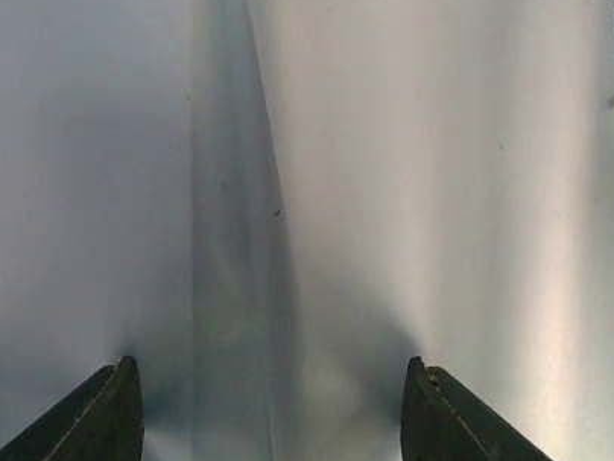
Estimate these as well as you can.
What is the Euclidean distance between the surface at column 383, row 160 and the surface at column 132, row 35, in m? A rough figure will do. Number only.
0.04

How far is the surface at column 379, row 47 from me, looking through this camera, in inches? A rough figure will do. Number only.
4

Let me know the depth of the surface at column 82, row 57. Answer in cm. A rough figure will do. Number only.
9

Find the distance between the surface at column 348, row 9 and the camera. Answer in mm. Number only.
88

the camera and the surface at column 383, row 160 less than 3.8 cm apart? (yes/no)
no

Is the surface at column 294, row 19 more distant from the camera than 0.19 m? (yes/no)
no

